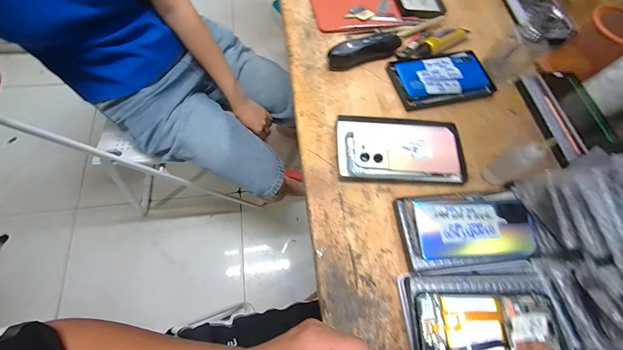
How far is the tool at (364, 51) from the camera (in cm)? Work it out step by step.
Edge pixels: (327, 61), (401, 39)
True span parallel to the image plane ~ 13.3 cm
Span in pixels = sqrt((401 - 327)**2 + (61 - 39)**2) = 77 px
Focal length ~ 270 px
Depth = focal length * true span / span in pixels = 270 * 13.3 / 77 = 46.6 cm
